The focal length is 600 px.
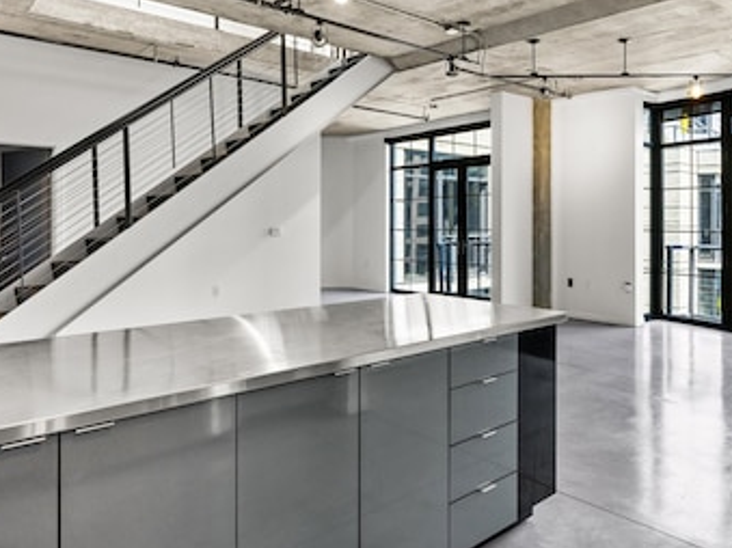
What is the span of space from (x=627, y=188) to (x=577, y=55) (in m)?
2.12

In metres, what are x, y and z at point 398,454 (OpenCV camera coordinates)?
(0.14, 0.64, 2.27)

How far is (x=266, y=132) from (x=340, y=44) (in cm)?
149

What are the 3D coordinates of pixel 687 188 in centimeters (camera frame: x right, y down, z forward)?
(433, -113, 739)

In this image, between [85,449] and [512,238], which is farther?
[512,238]

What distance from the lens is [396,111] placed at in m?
9.66

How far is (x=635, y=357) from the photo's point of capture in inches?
234

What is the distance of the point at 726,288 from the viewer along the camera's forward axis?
6908mm

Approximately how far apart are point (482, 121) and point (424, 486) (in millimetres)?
8256

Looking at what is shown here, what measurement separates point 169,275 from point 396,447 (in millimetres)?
5660

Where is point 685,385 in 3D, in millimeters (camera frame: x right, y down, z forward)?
(2772, 976, 4908)

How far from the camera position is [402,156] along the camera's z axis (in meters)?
11.4

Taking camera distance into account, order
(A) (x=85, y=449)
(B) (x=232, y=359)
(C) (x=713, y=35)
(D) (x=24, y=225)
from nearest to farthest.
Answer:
(A) (x=85, y=449) → (B) (x=232, y=359) → (C) (x=713, y=35) → (D) (x=24, y=225)

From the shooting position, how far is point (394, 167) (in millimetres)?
11508

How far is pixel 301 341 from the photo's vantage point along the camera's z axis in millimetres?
2314

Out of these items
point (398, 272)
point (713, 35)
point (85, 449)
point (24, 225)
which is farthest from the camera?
point (398, 272)

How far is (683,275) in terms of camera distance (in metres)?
7.53

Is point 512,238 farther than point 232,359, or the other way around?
point 512,238

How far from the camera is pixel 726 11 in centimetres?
453

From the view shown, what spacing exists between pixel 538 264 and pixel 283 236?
3462 mm

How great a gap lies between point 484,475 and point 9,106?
20.1ft

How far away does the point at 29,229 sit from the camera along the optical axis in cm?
722

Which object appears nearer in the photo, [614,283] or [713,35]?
[713,35]
